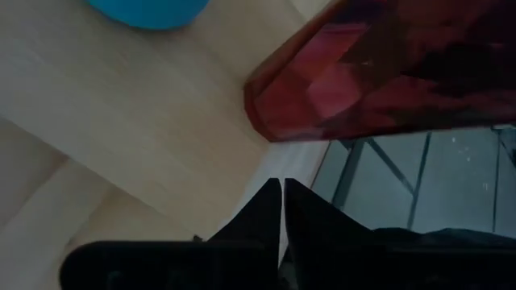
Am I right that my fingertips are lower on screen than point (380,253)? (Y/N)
N

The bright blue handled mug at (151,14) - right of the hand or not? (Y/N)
N

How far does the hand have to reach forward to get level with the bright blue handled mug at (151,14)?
around 5 cm

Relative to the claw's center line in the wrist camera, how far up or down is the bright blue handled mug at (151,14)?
7 cm up

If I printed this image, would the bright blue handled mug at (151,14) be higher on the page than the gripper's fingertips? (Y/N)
Y

